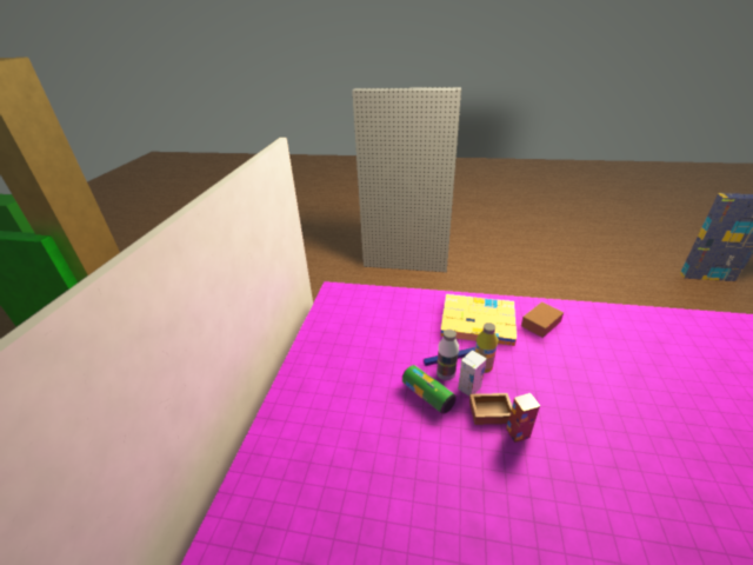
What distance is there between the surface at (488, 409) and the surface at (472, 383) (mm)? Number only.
69
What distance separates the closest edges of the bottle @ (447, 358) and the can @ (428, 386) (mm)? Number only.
38
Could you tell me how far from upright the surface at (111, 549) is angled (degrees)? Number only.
0
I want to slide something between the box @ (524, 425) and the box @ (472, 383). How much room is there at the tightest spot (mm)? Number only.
108
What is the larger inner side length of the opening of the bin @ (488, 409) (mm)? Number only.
76
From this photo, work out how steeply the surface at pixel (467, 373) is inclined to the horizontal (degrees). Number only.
90
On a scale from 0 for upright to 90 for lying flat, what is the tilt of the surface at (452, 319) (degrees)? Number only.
90
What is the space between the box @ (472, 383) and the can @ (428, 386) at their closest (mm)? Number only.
43
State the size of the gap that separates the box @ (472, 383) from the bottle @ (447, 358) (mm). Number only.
28
